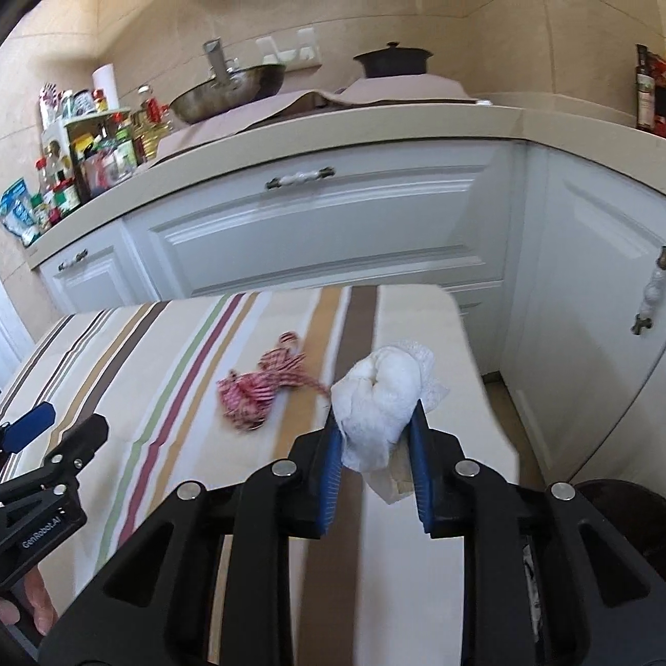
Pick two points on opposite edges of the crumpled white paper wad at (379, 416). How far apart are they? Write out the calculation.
Physical size ≈ 5.4 cm
Endpoints: (359, 473), (406, 341)
Apparent size = √((406 − 359)² + (473 − 341)²) = 140 px
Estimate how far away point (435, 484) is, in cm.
7.3
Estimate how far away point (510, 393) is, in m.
0.804
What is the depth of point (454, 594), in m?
0.110
